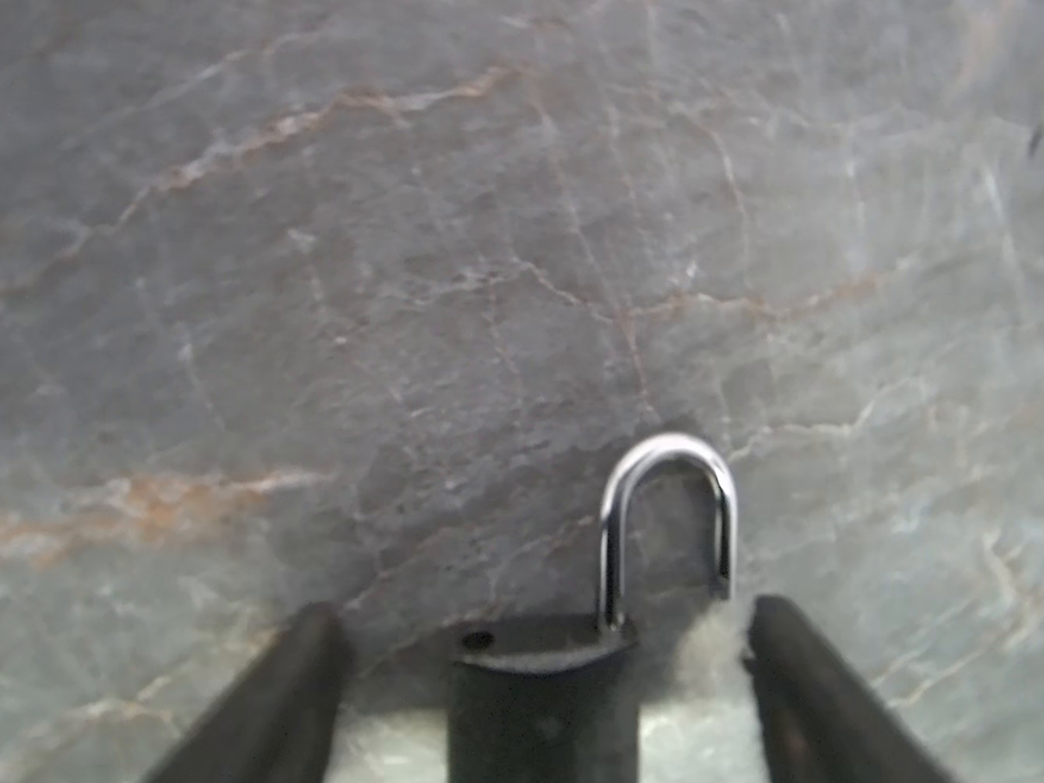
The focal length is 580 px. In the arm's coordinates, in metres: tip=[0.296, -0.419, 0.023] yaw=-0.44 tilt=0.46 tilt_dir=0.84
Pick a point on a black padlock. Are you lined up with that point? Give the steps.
Black padlock: at (540, 713)
Where the gripper would land: (528, 644)
Gap right in the image: about 0.001 m
Gap up in the image: about -0.006 m
Image right, in the arm's axes = (cos(yaw), sin(yaw)) = (cos(-0.44), sin(-0.44)) = (0.905, -0.426)
Image up, in the arm's axes = (-sin(yaw), cos(yaw)) = (0.426, 0.905)
Move = gap right * image right + gap up * image up = 0.001 * (0.905, -0.426) + (-0.006) * (0.426, 0.905) = (-0.002, -0.006) m
New position = tip + move = (0.296, -0.419) + (-0.002, -0.006) = (0.294, -0.425) m
Distance to move = sqrt((-0.002)^2 + (-0.006)^2) = 0.006 m
Lined up (within 0.02 m)? 0.006 < 0.02, so yes
